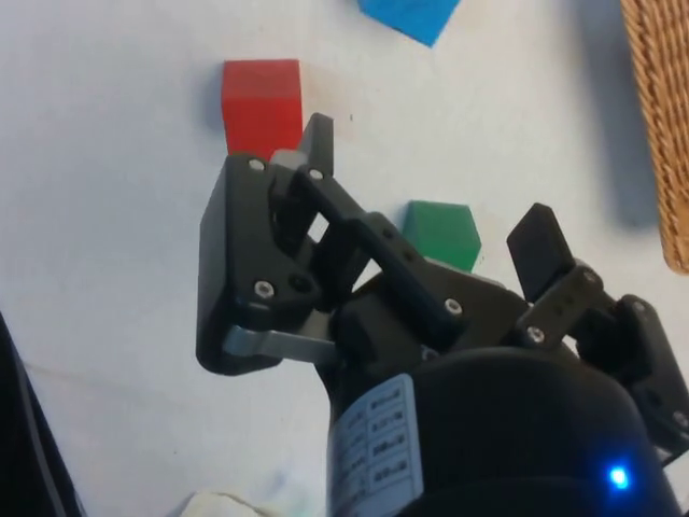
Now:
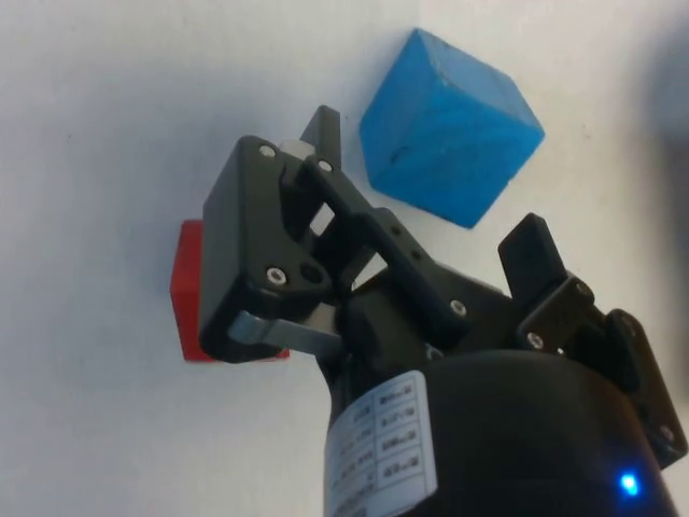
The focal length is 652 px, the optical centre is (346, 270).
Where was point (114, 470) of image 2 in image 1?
[166, 292]
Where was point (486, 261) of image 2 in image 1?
[450, 100]
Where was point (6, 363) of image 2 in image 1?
[90, 188]
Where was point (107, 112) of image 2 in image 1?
out of view
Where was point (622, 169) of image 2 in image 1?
[547, 20]
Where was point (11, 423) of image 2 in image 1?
[89, 245]
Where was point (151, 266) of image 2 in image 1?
[201, 103]
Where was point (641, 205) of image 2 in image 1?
[563, 51]
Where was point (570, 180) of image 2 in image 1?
[509, 29]
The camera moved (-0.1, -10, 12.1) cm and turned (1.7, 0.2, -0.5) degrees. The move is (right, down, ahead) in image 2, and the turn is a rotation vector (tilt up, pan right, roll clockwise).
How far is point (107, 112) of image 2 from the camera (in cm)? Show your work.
In image 1: out of view, so can't triangulate
Depth by eye ~ 28.0 cm
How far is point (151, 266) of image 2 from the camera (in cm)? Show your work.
In image 1: (201, 103)
Lens distortion: small
With the camera's turn undone = (201, 103) rotated by (-1.7, -0.2, 0.5) degrees = (201, 122)
Disparity in y = 122 - 266 = -144 px
Pixels from centre = 122 - 270 = -148 px
Depth = (focal length * move down - pixels from centre * move ahead) / disparity = (652 * (-10) - (-148) * 12.1) / (-144) = (-6520 - (-1790.8)) / (-144) = -4729.2 / (-144) = 32.8 cm
